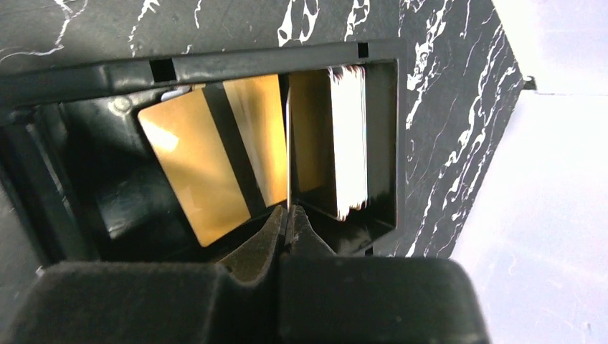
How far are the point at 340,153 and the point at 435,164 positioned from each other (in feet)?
0.689

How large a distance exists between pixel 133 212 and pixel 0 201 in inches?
2.11

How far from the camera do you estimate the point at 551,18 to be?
0.351 m

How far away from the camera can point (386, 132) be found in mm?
191

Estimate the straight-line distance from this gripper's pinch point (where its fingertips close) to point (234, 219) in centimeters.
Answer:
6.8

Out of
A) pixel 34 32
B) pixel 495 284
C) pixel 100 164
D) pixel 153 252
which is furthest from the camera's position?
pixel 495 284

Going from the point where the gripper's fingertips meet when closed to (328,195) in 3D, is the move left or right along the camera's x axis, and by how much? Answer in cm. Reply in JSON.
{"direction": "right", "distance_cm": 2.3}

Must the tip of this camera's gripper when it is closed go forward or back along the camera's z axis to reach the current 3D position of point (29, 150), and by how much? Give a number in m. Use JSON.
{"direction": "back", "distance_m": 0.023}

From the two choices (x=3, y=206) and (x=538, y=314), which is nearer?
(x=3, y=206)

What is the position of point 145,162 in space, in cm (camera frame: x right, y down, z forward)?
(-8.7, -0.7, 16.9)

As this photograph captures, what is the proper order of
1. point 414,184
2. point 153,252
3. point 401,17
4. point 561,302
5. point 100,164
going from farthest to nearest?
1. point 561,302
2. point 414,184
3. point 401,17
4. point 153,252
5. point 100,164

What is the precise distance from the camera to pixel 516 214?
0.440 m

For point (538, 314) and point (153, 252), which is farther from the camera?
point (538, 314)

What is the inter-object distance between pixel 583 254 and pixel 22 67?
1.775 feet

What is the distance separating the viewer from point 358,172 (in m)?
0.201

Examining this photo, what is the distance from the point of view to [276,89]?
7.93 inches

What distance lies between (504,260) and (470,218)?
0.070 meters

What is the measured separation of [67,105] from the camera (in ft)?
0.469

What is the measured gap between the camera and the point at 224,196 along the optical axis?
0.644 ft

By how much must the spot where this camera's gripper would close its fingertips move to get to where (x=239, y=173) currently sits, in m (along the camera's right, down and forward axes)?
(-0.034, -0.019, 0.050)

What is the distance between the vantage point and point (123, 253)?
171mm

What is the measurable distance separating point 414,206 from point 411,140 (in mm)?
79

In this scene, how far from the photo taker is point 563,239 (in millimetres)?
394

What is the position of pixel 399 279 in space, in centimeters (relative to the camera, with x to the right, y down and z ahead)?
(1.0, 1.1, 3.2)

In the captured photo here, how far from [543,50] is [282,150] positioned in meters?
0.401

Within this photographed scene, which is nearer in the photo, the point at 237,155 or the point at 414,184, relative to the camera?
the point at 237,155

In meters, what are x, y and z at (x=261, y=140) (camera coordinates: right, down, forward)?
(-0.028, -0.023, 0.204)
